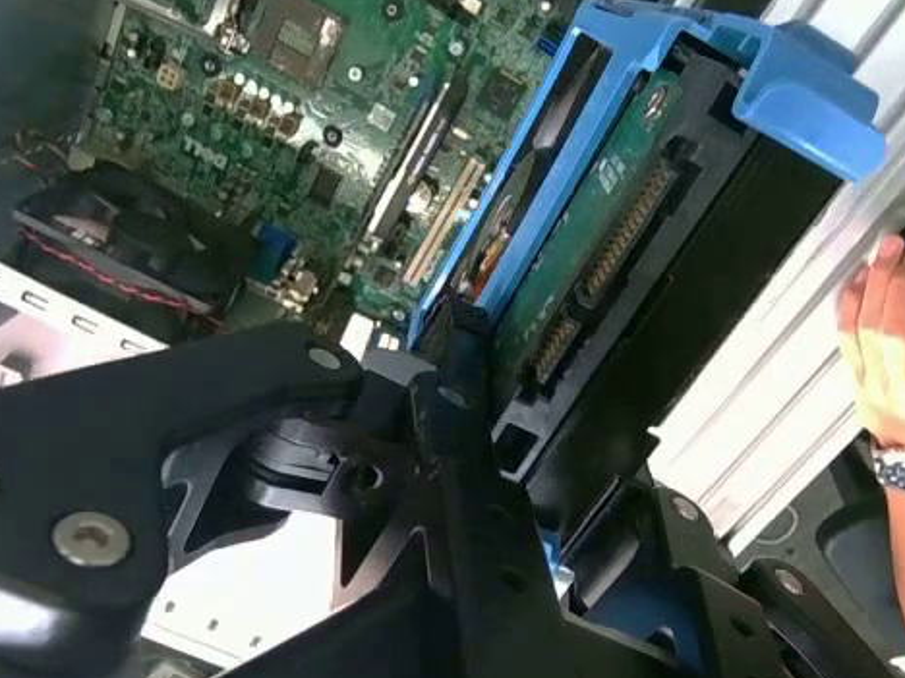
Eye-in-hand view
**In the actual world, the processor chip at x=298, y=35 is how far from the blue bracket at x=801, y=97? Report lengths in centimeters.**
38.1 cm

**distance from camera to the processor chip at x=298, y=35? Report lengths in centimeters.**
41.0 cm

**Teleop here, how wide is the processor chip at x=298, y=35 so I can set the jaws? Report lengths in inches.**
1.6 in

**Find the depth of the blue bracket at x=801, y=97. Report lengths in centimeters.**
9.7 cm

